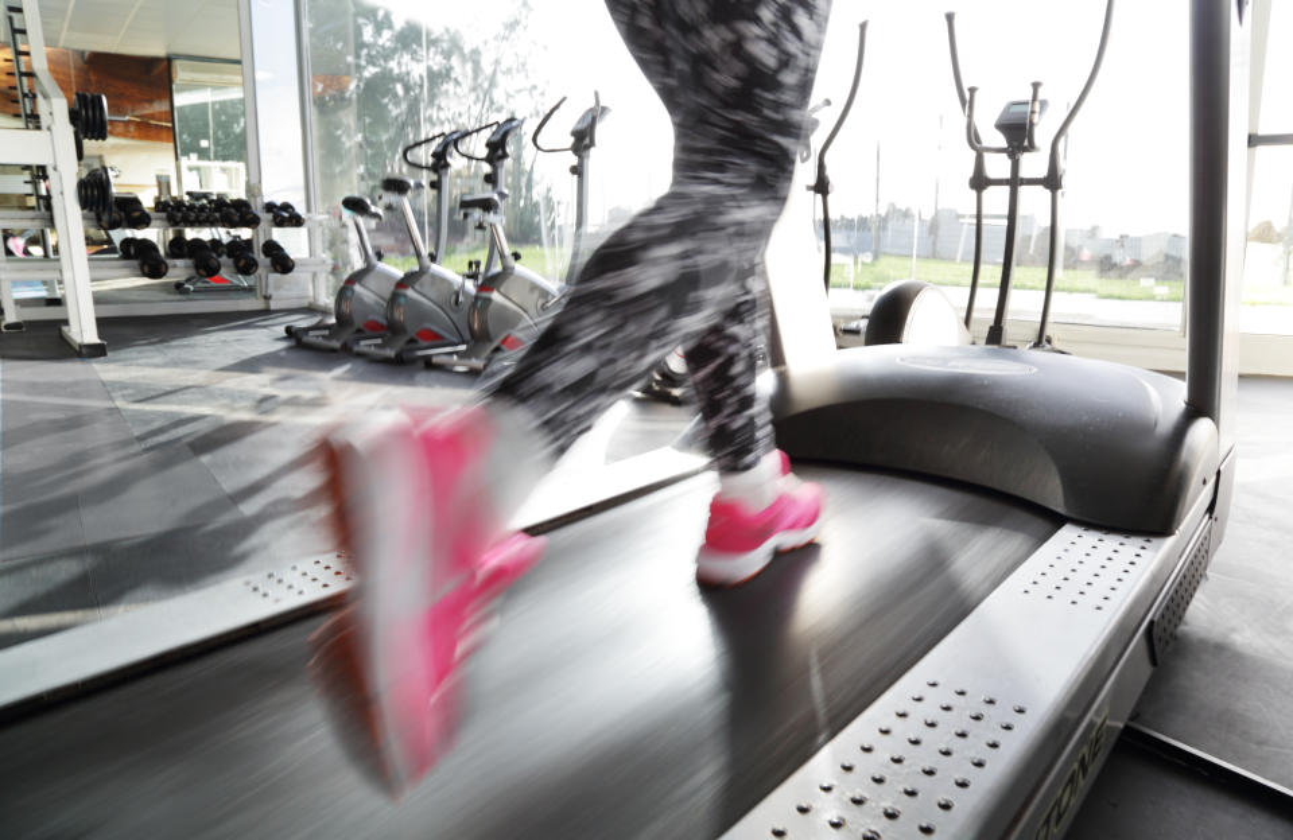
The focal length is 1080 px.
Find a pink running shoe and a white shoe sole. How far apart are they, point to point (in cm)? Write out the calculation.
Pink running shoe: at (410, 584), depth ≈ 80.6 cm
White shoe sole: at (385, 556), depth ≈ 80.0 cm
Offset in the image plane ≈ 2.8 cm
Depth offset = 80.6 - 80.0 = 0.6 cm
Distance = sqrt(offset in the image plane^2 + depth offset^2) = sqrt(2.8^2 + 0.6^2) = 2.9 cm
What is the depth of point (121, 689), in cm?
108.2
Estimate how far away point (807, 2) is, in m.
0.957
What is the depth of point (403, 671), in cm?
81.7
